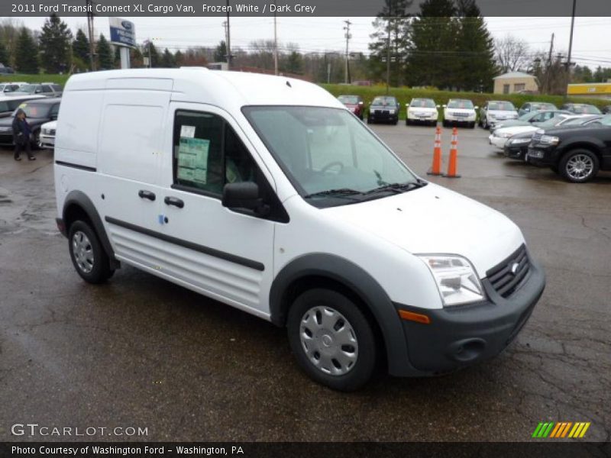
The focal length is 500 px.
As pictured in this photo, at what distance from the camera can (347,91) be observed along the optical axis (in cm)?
4841

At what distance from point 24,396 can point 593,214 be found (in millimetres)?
8407

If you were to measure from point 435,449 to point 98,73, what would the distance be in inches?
173

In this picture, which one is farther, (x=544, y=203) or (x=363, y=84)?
(x=363, y=84)

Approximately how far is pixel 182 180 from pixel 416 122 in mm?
25943

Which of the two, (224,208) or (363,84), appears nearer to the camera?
(224,208)

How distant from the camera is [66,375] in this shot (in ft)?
11.2

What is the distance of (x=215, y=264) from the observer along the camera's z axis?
3.74 meters

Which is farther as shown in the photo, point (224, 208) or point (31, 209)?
point (31, 209)

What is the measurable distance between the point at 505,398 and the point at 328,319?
4.09 ft

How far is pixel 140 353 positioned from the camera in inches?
146

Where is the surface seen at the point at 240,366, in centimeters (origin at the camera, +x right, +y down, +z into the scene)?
(-47, 98, 355)

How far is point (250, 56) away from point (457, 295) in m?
60.0

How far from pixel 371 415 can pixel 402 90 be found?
49.4 m

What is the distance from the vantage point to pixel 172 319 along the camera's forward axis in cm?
430

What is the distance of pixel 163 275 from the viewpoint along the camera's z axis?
13.9ft

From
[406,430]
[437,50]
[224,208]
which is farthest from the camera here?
[437,50]

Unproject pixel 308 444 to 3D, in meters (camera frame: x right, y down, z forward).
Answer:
(0.02, 1.20, 2.77)

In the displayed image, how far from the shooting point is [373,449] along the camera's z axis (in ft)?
8.98

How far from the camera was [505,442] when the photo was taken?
279cm

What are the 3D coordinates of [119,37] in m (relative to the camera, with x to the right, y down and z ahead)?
(-8.14, -8.37, 21.73)

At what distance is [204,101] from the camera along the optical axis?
3691 mm

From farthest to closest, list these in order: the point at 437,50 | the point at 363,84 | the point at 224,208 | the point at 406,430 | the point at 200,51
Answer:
the point at 363,84 > the point at 437,50 > the point at 200,51 > the point at 224,208 > the point at 406,430
